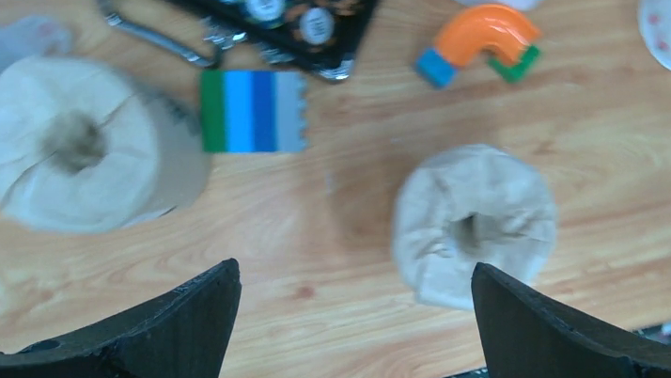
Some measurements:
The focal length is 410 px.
[request] Does a tool sliding straight from the white roll @ (475,214) to the tan roll @ (96,160) move toward the image's right edge?
[reply] No.
[request] Which edge of the image, right or left, should be trimmed inward to remove the white roll @ (475,214) while keeping the tan roll @ (96,160)?
[reply] Right.
